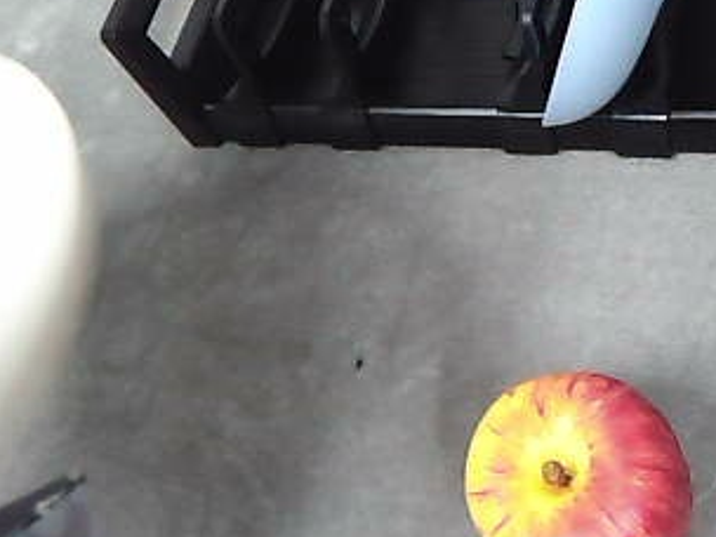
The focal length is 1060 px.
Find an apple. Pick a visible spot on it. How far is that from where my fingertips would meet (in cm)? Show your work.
Where the fingertips would meet: at (481, 505), depth ≈ 13.4 cm
Apple: at (580, 484), depth ≈ 32.3 cm
Ahead = object depth - fingertip depth = 32.3 - 13.4 = 18.9 cm
Right of the fingertips ≈ 3.0 cm
Down from the fingertips ≈ 3.0 cm
Distance = sqrt(ahead^2 + right^2 + down^2) = sqrt(18.9^2 + 3.0^2 + 3.0^2) = 19.4 cm
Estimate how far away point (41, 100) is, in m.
0.358
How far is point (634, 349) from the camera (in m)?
0.403
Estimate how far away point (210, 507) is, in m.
0.420
